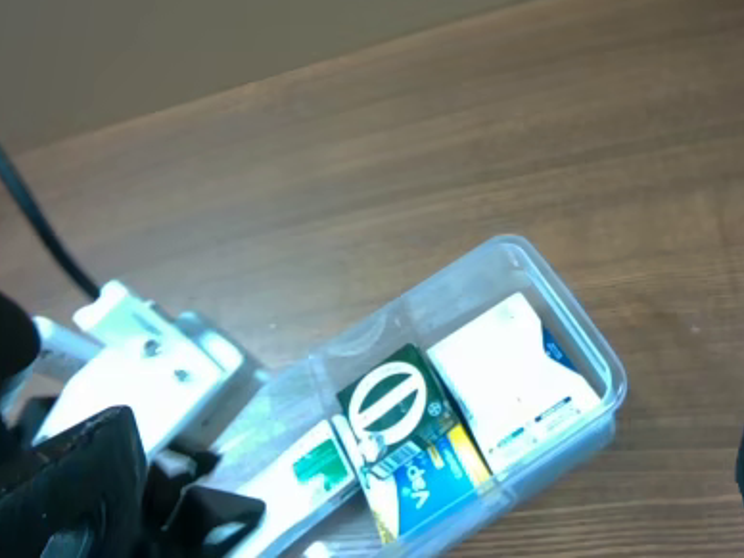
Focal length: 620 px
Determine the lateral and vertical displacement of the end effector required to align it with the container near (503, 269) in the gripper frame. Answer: Right by 2.9 cm, then down by 13.9 cm.
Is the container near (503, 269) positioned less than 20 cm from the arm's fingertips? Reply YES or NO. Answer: NO.
